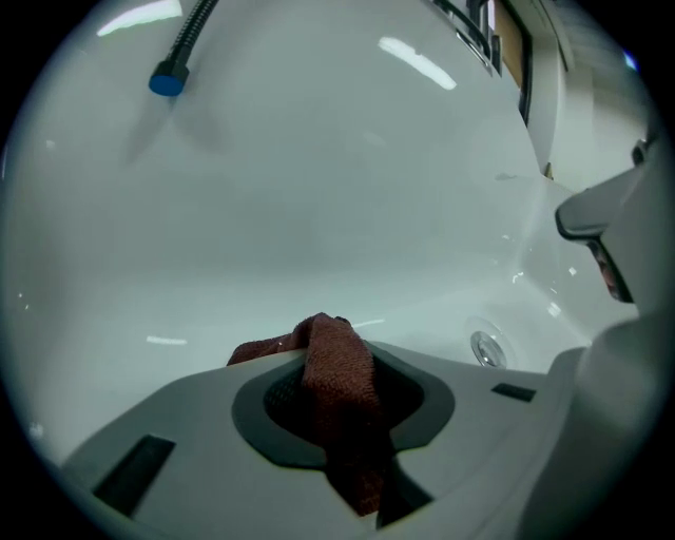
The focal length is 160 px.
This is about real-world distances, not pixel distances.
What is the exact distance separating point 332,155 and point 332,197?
1.65 inches

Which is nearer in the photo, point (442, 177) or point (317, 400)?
point (317, 400)

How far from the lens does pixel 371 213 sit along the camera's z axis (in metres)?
0.17

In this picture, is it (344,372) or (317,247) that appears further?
(317,247)

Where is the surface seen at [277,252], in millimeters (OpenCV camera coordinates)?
(-67, -19, 169)

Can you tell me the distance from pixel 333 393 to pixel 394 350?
0.136ft

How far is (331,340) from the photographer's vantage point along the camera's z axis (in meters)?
0.09

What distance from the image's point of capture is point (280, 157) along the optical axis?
12.9cm

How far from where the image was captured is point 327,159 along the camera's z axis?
13.7 centimetres

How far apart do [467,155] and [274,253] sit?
270mm

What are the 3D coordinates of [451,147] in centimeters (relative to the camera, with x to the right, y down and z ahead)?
(13.4, -14.5, 13.6)

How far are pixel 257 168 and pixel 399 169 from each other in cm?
14.6

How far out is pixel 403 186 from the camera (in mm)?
159

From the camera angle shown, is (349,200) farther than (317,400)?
Yes

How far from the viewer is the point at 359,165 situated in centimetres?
14.4

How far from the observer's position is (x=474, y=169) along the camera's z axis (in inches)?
6.11

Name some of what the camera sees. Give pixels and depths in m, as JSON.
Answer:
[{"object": "dark red cloth", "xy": [340, 391], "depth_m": 0.065}]

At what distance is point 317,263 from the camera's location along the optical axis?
0.18m
